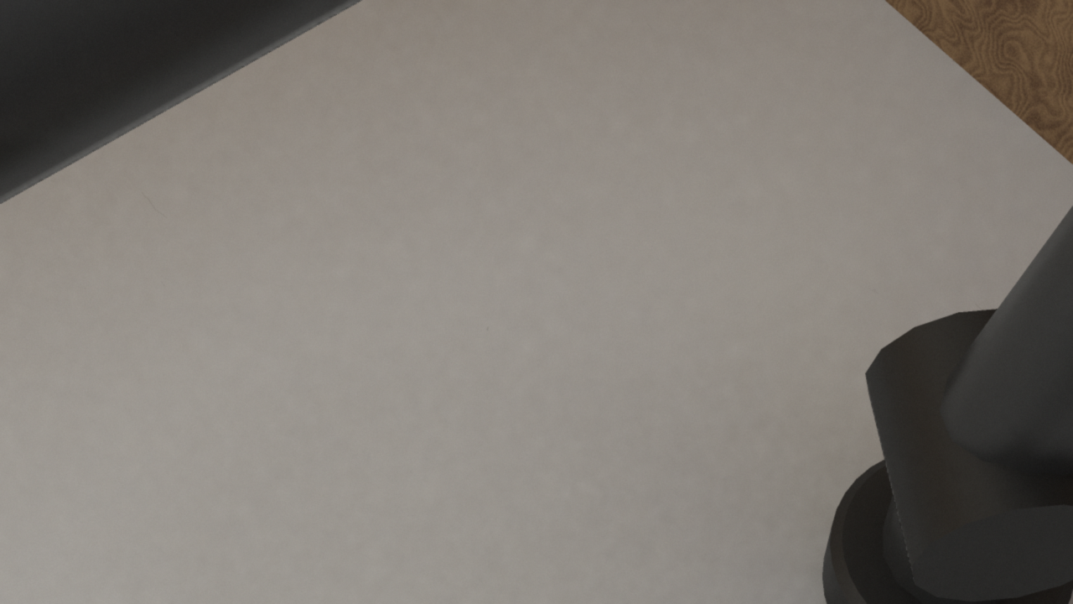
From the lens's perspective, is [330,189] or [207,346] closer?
[207,346]

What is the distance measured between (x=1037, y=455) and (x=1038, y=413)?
0.02 metres

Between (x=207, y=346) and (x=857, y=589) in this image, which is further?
(x=207, y=346)

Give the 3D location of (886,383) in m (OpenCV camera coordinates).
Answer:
(0.118, 0.027, 0.559)

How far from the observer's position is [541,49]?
809mm

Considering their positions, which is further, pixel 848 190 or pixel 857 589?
pixel 848 190

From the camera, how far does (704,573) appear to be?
0.65m

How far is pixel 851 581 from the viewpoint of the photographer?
606 mm

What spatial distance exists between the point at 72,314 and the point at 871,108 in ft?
1.23

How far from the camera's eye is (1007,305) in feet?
1.64

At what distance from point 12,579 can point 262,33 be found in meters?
0.49

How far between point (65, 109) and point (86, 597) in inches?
18.59

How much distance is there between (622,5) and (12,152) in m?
0.63

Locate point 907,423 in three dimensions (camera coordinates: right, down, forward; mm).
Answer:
(121, 40, 545)

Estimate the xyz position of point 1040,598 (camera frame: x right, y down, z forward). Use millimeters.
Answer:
(182, 107, 599)

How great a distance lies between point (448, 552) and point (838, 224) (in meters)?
0.23

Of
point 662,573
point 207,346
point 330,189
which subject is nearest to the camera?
point 662,573

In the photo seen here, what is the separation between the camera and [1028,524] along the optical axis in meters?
0.52

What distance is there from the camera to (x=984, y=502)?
51.4cm

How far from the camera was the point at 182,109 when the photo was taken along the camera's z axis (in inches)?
31.27

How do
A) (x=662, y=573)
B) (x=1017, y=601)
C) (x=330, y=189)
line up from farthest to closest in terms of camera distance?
(x=330, y=189) → (x=662, y=573) → (x=1017, y=601)

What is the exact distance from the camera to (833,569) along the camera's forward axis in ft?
2.01

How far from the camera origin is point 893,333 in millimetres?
708
